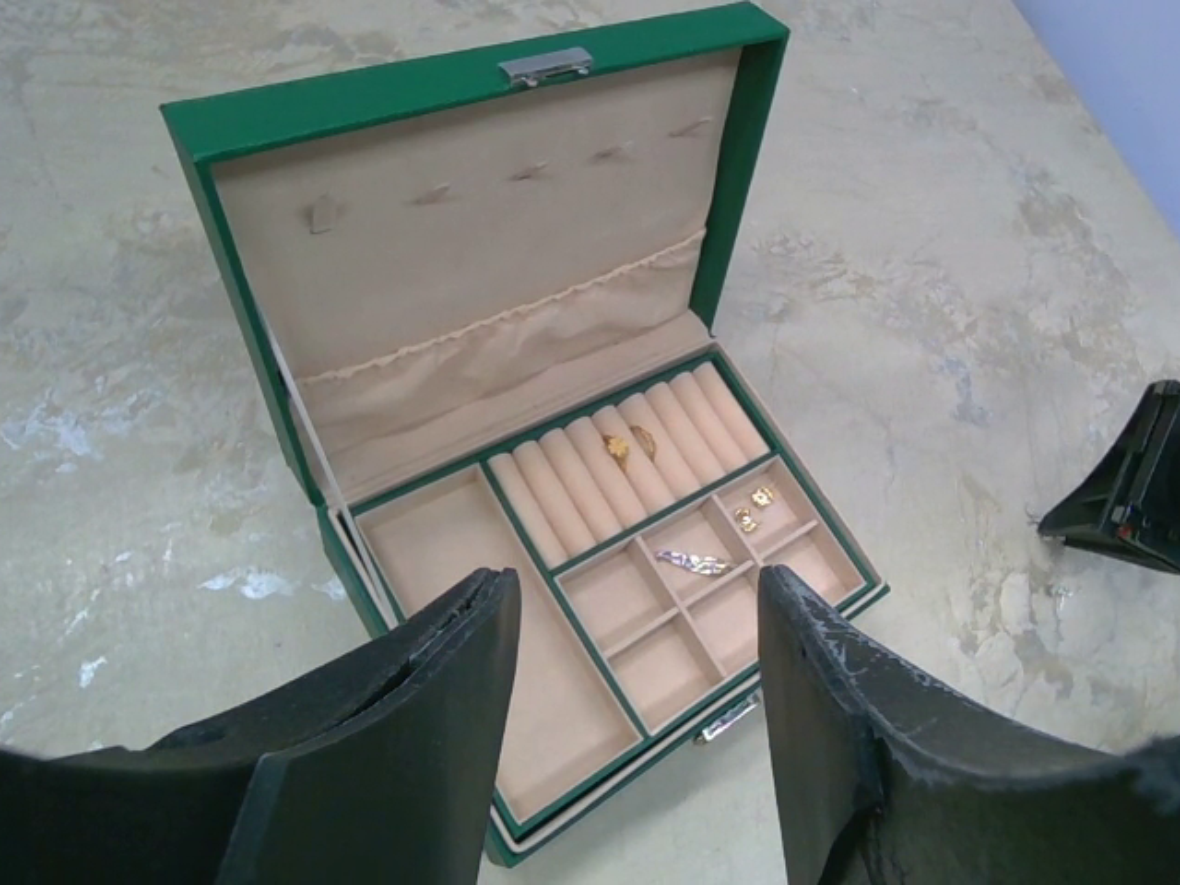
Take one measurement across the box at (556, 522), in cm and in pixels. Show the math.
Real size ≈ 28.8 cm
Edge pixels: (470, 50), (607, 797)
Size in pixels = √((607 − 470)² + (797 − 50)²) = 759 px
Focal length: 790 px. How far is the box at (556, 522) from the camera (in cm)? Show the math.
Distance = focal length × real size ÷ size in pixels = 790 × 28.8 ÷ 759 = 30.0 cm
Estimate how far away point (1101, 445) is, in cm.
59.7
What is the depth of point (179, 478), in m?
0.384
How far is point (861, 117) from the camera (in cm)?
67.6
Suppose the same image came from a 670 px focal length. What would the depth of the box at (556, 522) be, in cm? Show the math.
Distance = focal length × real size ÷ size in pixels = 670 × 28.8 ÷ 759 = 25.4 cm
